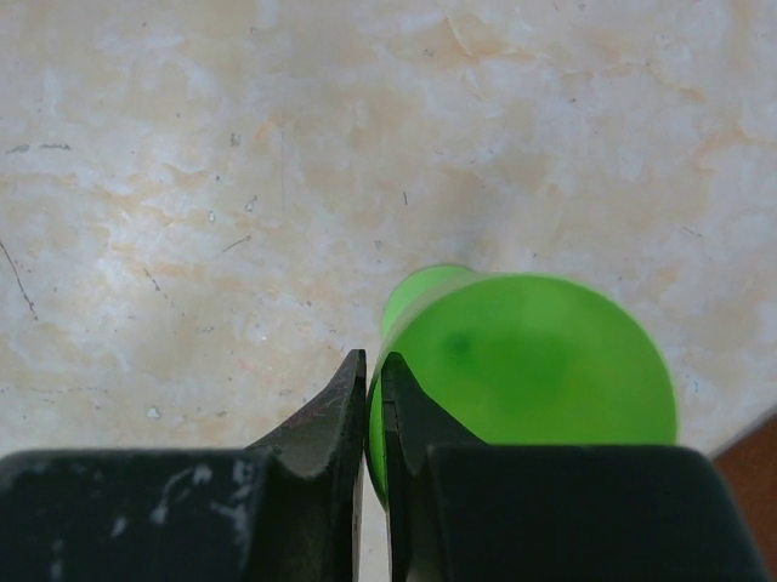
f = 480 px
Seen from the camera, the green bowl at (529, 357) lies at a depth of 0.177 m.
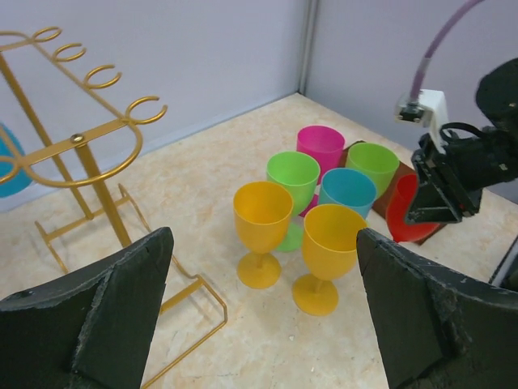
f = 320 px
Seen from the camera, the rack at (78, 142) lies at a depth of 0.232 m.
